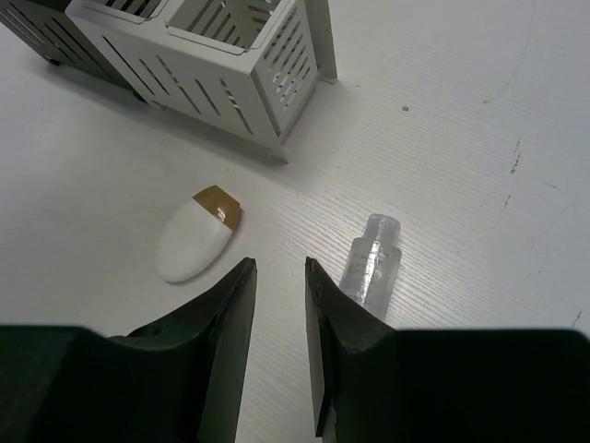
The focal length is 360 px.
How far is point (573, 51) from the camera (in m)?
0.34
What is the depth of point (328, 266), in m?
0.32
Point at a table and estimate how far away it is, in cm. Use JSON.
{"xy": [479, 111], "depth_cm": 33.7}
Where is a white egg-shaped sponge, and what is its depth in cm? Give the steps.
Pixel: (195, 235)
Opposite edges: (163, 279), (227, 193)
Size in the image = sqrt((227 - 163)^2 + (279 - 193)^2) = 107 px
True size ≈ 10.0 cm
Depth = focal length * true size / size in the image = 360 * 10.0 / 107 = 33.6 cm
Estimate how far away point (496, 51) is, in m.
0.35
